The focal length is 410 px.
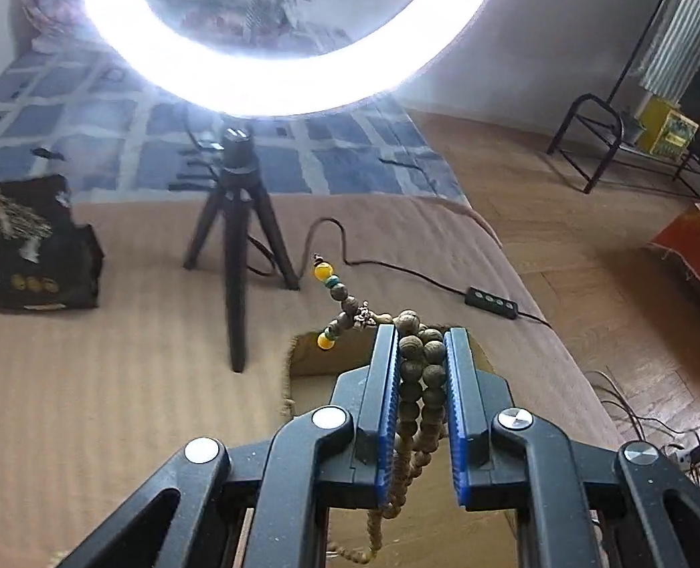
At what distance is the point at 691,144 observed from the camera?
1625 millimetres

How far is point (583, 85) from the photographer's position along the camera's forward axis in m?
1.728

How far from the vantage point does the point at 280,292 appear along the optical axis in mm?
428

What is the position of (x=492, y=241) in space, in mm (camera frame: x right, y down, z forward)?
(213, -62, 592)

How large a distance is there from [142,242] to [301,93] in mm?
285

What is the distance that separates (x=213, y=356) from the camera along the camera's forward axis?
1.180 feet

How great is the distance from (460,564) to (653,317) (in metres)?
1.214

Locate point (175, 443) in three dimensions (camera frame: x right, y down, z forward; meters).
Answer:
(-0.144, 0.130, 0.295)

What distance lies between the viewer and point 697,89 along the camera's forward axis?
1.323 meters

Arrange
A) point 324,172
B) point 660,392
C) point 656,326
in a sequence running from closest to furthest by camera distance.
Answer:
1. point 324,172
2. point 660,392
3. point 656,326

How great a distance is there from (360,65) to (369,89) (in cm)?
1.8

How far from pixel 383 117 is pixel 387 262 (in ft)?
1.495

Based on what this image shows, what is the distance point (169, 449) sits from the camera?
0.290 m

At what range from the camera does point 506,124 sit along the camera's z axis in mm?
1849

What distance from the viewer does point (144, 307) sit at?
0.371m

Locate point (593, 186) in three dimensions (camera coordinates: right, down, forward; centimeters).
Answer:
(104.9, -41.2, 152.8)

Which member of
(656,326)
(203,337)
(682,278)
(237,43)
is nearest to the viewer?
(237,43)

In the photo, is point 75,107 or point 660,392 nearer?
point 75,107

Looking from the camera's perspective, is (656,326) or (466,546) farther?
(656,326)

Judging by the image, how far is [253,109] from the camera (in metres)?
0.240

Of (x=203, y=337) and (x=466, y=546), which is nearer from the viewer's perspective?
(x=466, y=546)

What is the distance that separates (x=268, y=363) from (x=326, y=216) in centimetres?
22.4

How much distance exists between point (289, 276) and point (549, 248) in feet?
3.443
